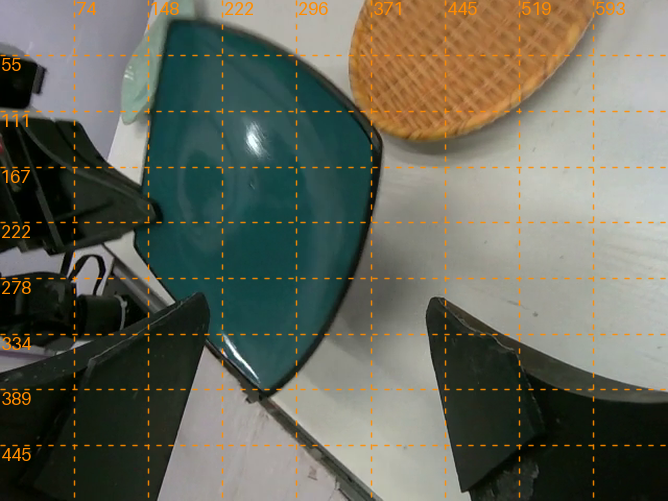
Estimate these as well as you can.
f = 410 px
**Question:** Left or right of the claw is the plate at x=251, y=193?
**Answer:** Left.

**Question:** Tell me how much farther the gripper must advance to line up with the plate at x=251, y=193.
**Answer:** About 3.5 in.

